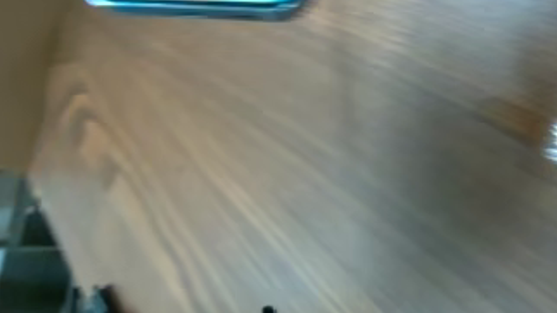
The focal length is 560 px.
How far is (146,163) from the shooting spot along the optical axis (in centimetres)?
57.8

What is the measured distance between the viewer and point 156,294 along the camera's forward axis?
535 millimetres

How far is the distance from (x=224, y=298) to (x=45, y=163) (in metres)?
0.51

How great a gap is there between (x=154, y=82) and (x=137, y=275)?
7.90 inches

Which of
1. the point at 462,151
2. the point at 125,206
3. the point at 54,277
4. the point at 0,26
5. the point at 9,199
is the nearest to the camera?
the point at 462,151

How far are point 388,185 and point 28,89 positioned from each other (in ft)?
2.29

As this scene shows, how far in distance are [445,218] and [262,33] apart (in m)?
0.22

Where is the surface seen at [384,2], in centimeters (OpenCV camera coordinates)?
(6.4, -9.2, 35.2)

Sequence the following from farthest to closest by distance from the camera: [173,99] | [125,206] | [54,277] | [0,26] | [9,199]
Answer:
[54,277]
[9,199]
[0,26]
[125,206]
[173,99]

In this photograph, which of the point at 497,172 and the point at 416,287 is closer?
the point at 497,172

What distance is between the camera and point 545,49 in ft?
0.89

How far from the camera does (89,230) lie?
68.1cm

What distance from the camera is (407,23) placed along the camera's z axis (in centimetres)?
33.7

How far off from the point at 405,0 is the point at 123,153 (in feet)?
1.27

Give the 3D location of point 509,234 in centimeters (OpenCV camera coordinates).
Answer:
(11.1, 3.8, 27.2)

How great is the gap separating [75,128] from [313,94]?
0.47m

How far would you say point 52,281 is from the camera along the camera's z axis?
2.71 metres

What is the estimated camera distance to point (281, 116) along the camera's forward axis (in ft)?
1.37

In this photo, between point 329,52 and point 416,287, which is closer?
point 416,287

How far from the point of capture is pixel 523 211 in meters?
0.27

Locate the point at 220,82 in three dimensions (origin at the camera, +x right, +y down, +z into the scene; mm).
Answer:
(-50, -62, 485)

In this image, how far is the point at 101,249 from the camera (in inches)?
25.47
